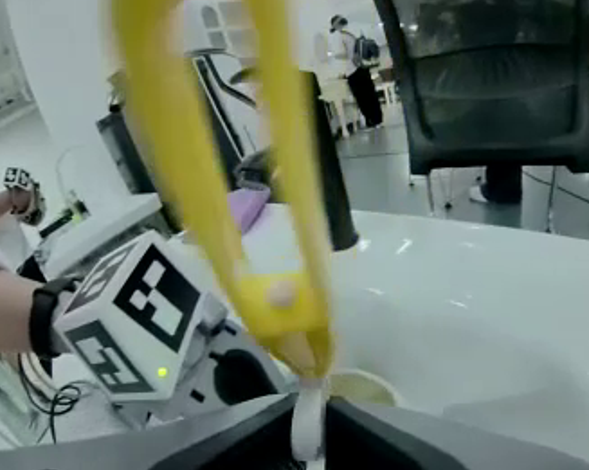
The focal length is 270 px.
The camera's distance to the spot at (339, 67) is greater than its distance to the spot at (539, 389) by 3246 mm.
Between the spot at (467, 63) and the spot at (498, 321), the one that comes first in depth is the spot at (498, 321).
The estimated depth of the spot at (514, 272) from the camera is 174 mm.
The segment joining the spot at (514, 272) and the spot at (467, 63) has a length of 560 mm.
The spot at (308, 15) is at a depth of 3085 mm.
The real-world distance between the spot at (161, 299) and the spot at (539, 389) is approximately 233 mm.
